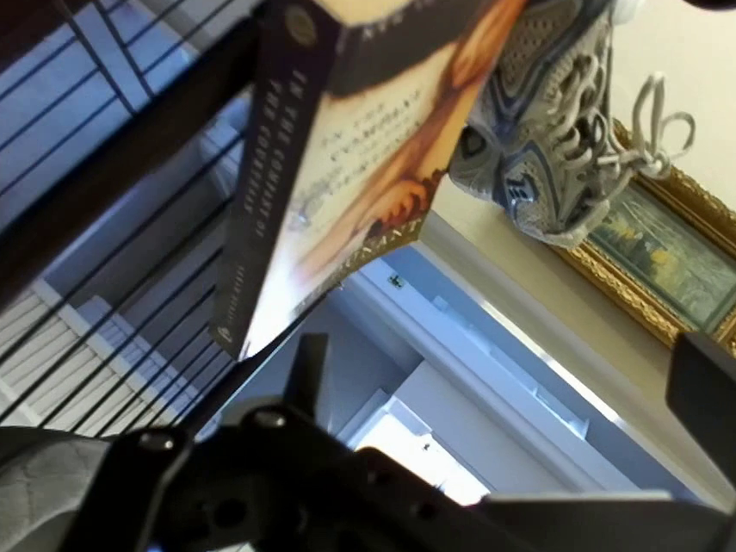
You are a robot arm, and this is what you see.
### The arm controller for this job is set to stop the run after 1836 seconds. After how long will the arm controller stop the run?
It will stop the run after 1836 seconds.

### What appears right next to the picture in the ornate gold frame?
A grey and white lace-up sneaker with blue trim appears right next to the framed picture.

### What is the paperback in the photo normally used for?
It is normally used for reading.

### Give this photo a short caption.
Tilted view of a book and a sneaker

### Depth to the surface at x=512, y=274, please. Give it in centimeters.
135.6 cm

